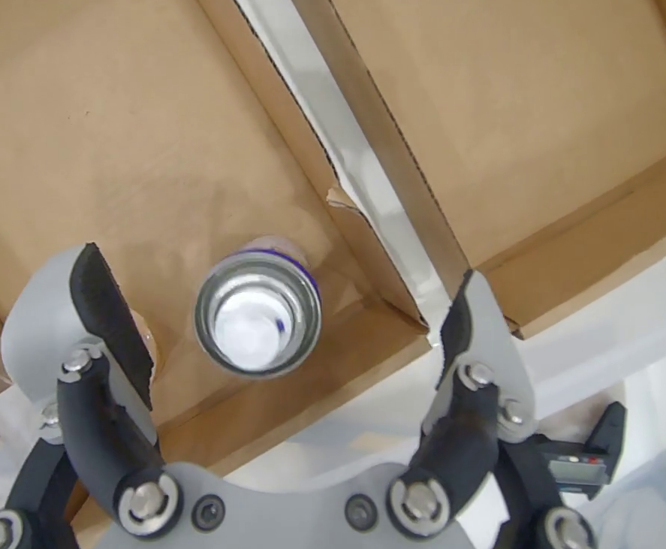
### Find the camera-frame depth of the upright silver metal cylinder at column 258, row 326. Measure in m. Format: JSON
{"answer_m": 0.103}

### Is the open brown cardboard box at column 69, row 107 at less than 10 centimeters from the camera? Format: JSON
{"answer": false}

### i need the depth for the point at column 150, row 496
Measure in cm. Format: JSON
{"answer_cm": 5.8}

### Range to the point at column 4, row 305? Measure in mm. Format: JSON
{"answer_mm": 189}

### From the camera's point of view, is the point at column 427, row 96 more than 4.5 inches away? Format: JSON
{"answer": true}

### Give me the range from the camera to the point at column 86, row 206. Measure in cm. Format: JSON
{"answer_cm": 18.6}

